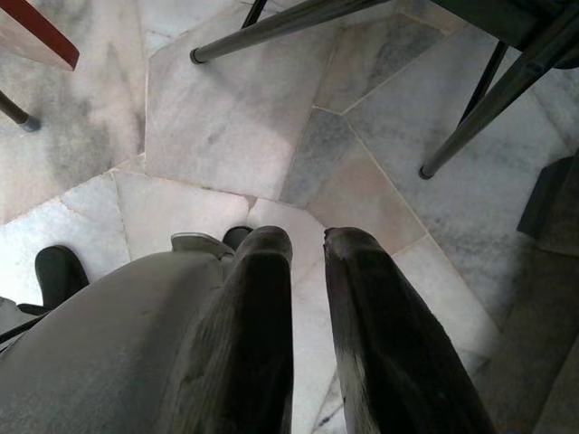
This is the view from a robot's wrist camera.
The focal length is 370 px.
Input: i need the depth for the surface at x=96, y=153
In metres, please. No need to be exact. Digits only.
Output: 0.62
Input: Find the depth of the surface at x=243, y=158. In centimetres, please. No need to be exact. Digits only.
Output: 63
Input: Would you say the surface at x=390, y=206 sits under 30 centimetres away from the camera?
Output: no
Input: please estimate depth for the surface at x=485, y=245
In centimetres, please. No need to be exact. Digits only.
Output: 65
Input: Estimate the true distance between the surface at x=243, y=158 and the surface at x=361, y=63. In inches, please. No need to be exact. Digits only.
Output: 10
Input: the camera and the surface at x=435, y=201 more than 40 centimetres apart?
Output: yes
